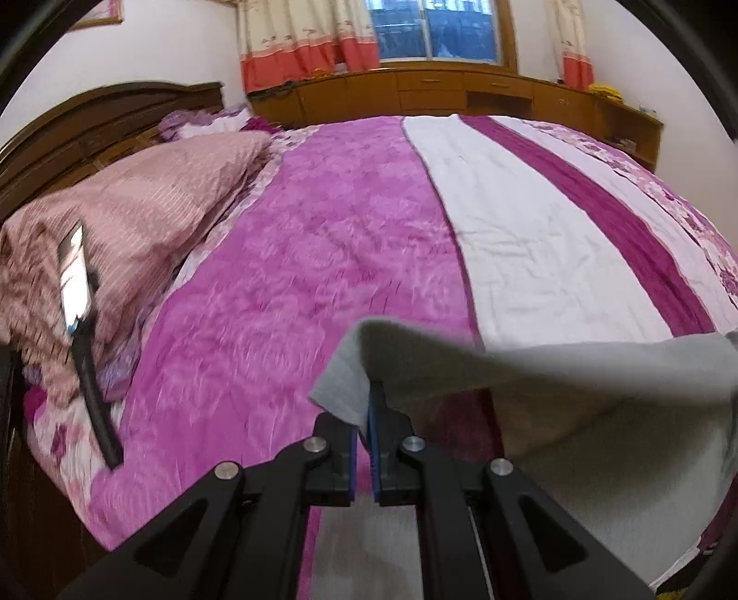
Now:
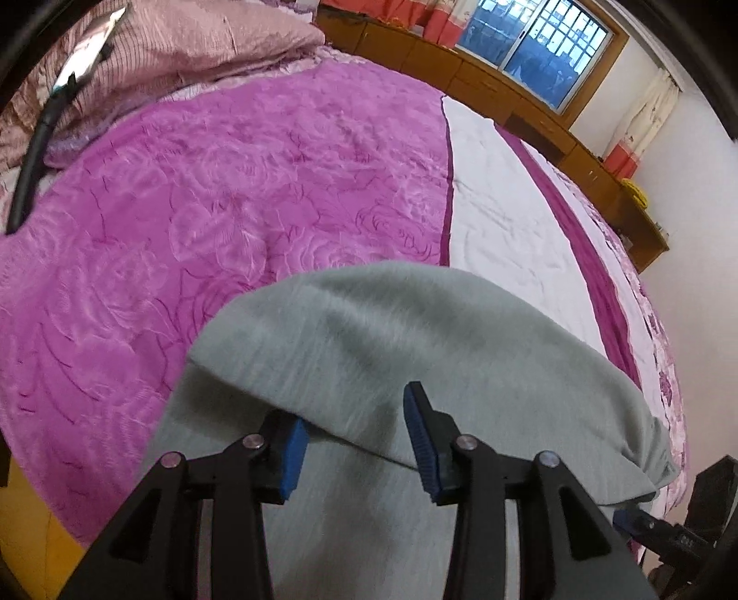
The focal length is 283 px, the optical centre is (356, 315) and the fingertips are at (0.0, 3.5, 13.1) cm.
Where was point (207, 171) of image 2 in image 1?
[248, 367]
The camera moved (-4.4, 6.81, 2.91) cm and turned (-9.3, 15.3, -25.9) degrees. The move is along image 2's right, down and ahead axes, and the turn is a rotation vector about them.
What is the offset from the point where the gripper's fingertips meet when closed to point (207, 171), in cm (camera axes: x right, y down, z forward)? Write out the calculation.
In image 1: (248, 367)
Lens distortion: too large to triangulate
Depth ≈ 19.0 cm
Right of the camera ≈ -12.5 cm
Down from the camera ≈ -12.1 cm
From the fingertips = (right, down, depth) − fingertips = (-12.5, -12.1, 19.0) − (0.0, 3.5, 13.1) = (-12.5, -15.6, 5.9) cm
Between the fingers? no
